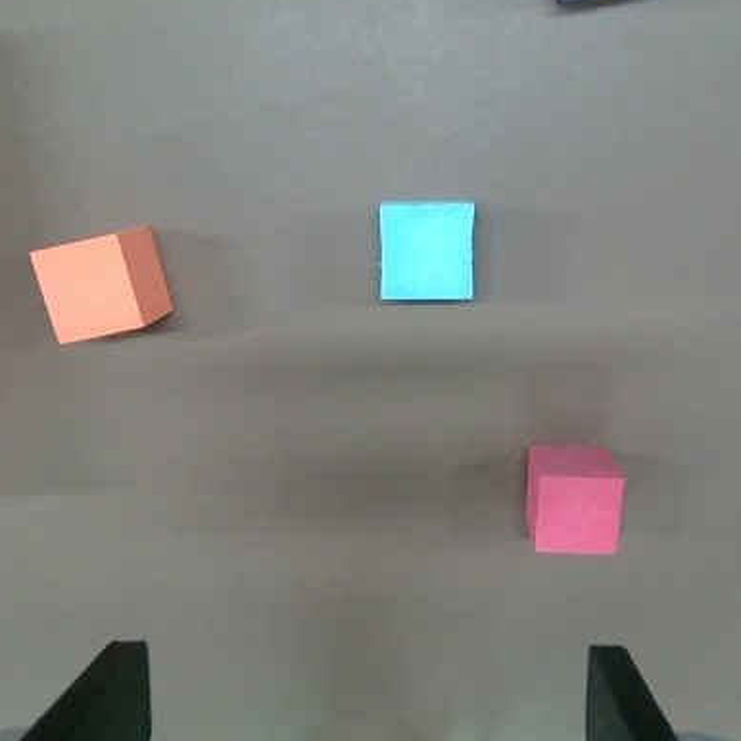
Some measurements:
**Question:** Depth reading at the block @ <102, 285>?
**Answer:** Depth: 47.4 cm.

**Question:** Give me the width of the block @ <102, 285>, please.
**Answer:** 7.9 cm, roughly.

